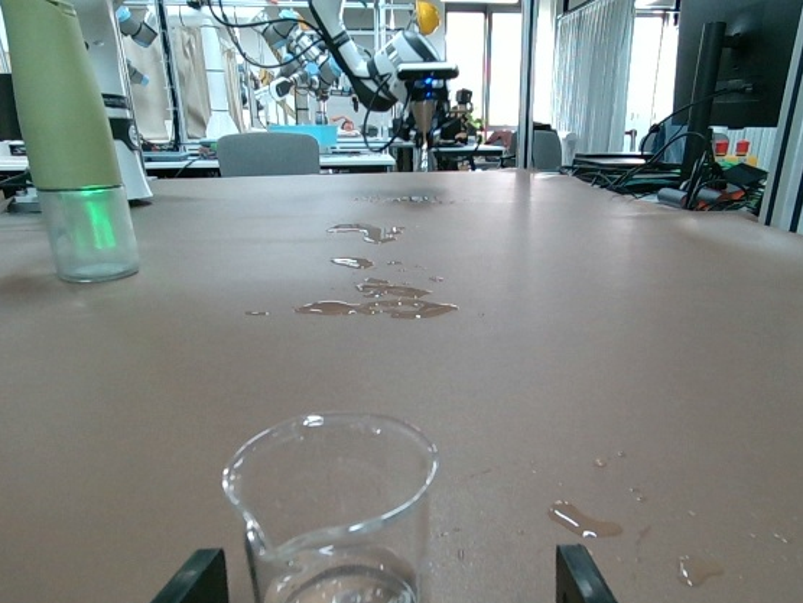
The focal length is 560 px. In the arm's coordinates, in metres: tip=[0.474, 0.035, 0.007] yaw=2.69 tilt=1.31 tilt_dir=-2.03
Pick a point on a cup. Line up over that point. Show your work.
Cup: pixel (327, 490)
Where the gripper would land: (394, 553)
Offset right in the image ≈ -0.017 m
Offset up in the image ≈ -0.004 m
Image right, in the arm's axes = (cos(yaw), sin(yaw)) = (cos(2.69), sin(2.69)) = (-0.900, 0.436)
Image up, in the arm's axes = (-sin(yaw), cos(yaw)) = (-0.436, -0.900)
Move = offset right × image right + offset up × image up = -0.017 × (-0.900, 0.436) + (-0.004) × (-0.436, -0.900) = (0.017, -0.004) m
New position = tip + move = (0.474, 0.035) + (0.017, -0.004) = (0.491, 0.031) m
Length of the move = √(0.017² + (-0.004)²) = 0.017 m
Lined up before the move (within 0.02 m)? 0.017 < 0.02, so yes
